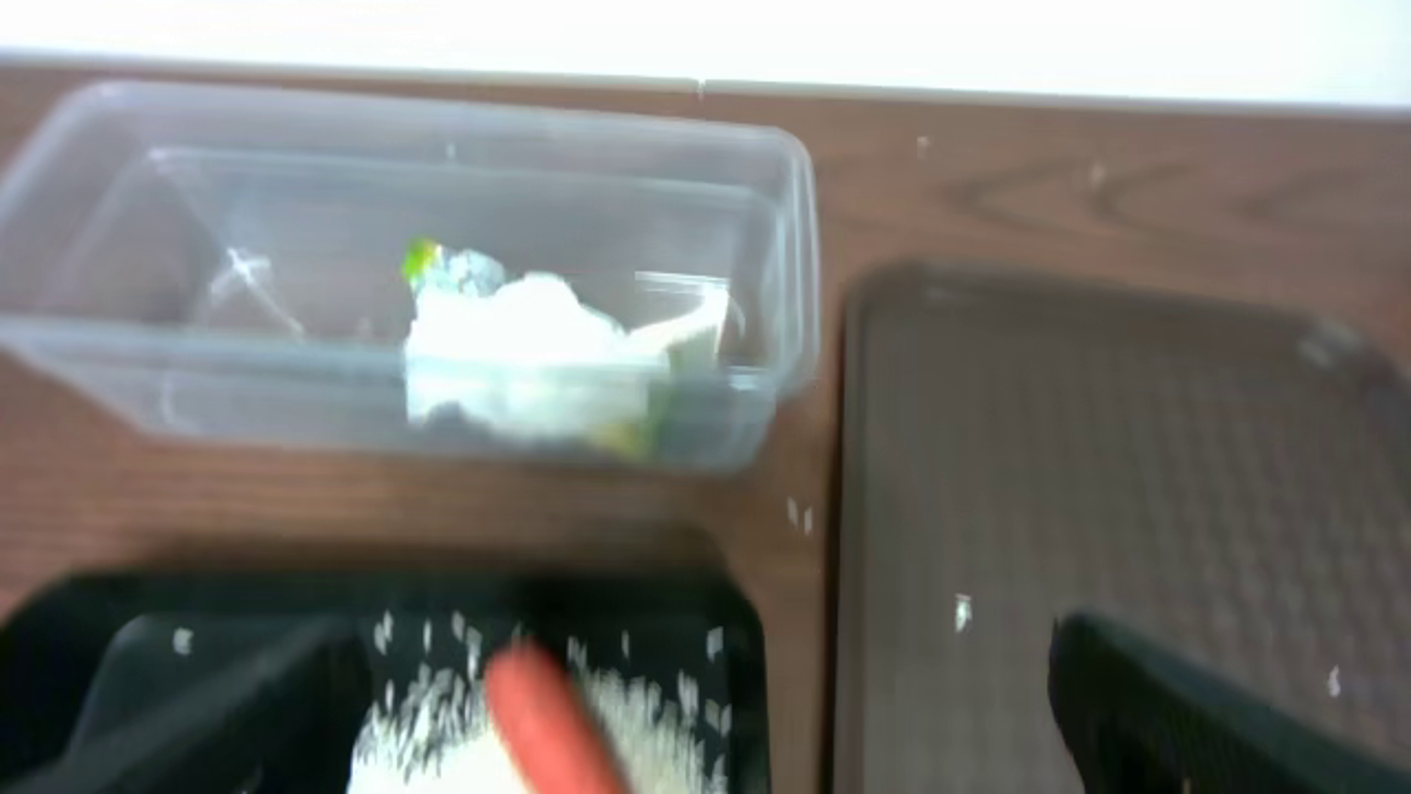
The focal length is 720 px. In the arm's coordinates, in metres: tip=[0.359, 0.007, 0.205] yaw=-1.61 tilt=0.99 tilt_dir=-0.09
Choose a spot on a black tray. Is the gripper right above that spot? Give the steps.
Black tray: at (95, 664)
Going straight down, the gripper lands at: (659, 759)
Offset right in the image ~ -0.222 m
Offset up in the image ~ 0.029 m
Image right, in the arm's axes = (cos(yaw), sin(yaw)) = (cos(-1.61), sin(-1.61)) = (-0.039, -0.999)
Image up, in the arm's axes = (-sin(yaw), cos(yaw)) = (0.999, -0.039)
Move = offset right * image right + offset up * image up = -0.222 * (-0.039, -0.999) + 0.029 * (0.999, -0.039) = (0.038, 0.221) m
New position = tip + move = (0.359, 0.007) + (0.038, 0.221) = (0.397, 0.228) m
Distance to move = sqrt(0.038**2 + 0.221**2) = 0.224 m
Lined up (within 0.02 m)? 0.224 >= 0.02, so no
